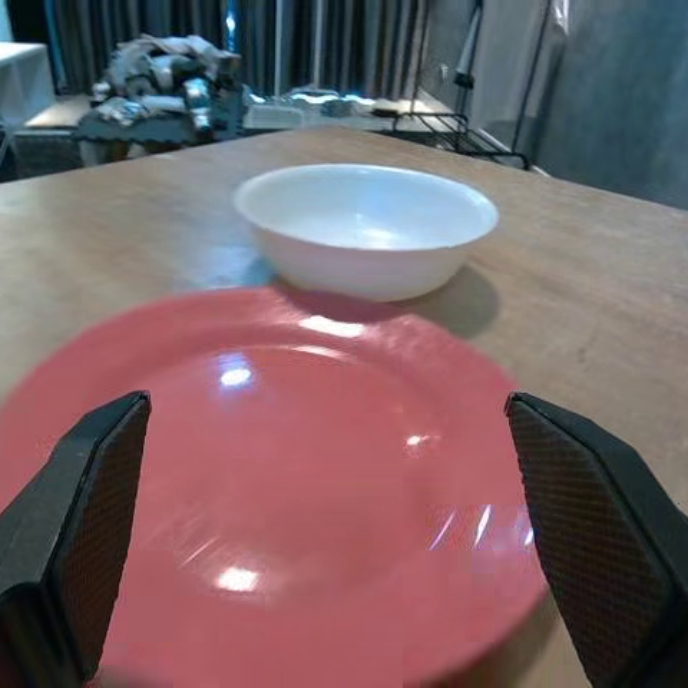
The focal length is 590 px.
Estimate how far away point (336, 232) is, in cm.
40.3
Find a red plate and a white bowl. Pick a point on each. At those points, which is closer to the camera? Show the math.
Red plate: pixel (280, 472), depth: about 21.1 cm
White bowl: pixel (366, 227), depth: about 41.2 cm
Comparison: 21.1 < 41.2
Closer to the camera: red plate
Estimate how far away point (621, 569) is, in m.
0.072
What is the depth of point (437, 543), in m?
0.183
